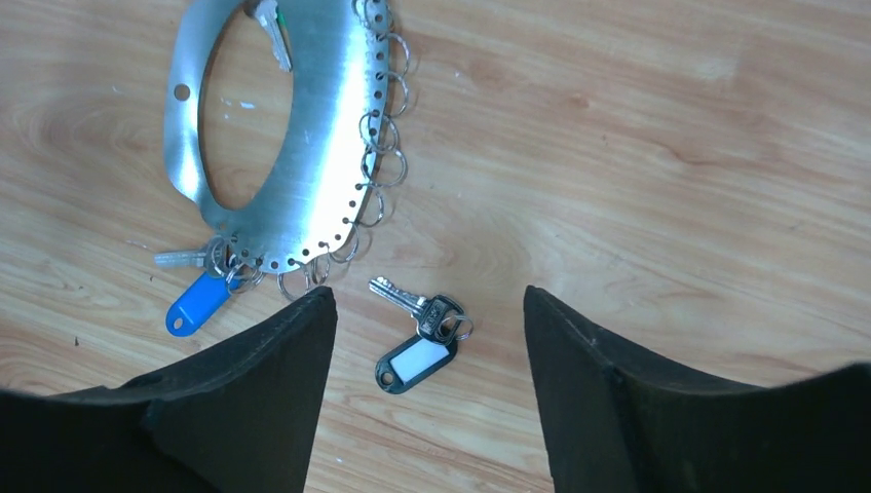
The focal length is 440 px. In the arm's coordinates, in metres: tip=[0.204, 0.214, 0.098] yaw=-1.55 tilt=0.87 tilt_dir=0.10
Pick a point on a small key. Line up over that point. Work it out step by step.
Small key: pixel (427, 308)
Where the gripper would land: (438, 277)
Gap right in the picture: about -0.005 m
Gap up in the picture: about -0.016 m
Picture right, in the arm's axes = (cos(yaw), sin(yaw)) = (cos(-1.55), sin(-1.55)) = (0.021, -1.000)
Picture up, in the arm's axes = (-sin(yaw), cos(yaw)) = (1.000, 0.021)
Move = gap right * picture right + gap up * picture up = -0.005 * (0.021, -1.000) + (-0.016) * (1.000, 0.021) = (-0.016, 0.005) m
Goal = tip + move = (0.204, 0.214) + (-0.016, 0.005) = (0.188, 0.219) m
Length of the move = sqrt((-0.016)^2 + 0.005^2) = 0.017 m
Already lined up (within 0.02 m)? 0.017 < 0.02, so yes
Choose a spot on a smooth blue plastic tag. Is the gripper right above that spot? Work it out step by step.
Smooth blue plastic tag: pixel (200, 300)
Where the gripper would land: (438, 277)
Gap right in the picture: about -0.127 m
Gap up in the picture: about -0.011 m
Picture right, in the arm's axes = (cos(yaw), sin(yaw)) = (cos(-1.55), sin(-1.55)) = (0.021, -1.000)
Picture up, in the arm's axes = (-sin(yaw), cos(yaw)) = (1.000, 0.021)
Move = gap right * picture right + gap up * picture up = -0.127 * (0.021, -1.000) + (-0.011) * (1.000, 0.021) = (-0.014, 0.127) m
Goal = tip + move = (0.204, 0.214) + (-0.014, 0.127) = (0.190, 0.341) m
Length of the move = sqrt((-0.014)^2 + 0.127^2) = 0.128 m
Lined up (within 0.02 m)? 0.128 >= 0.02, so no
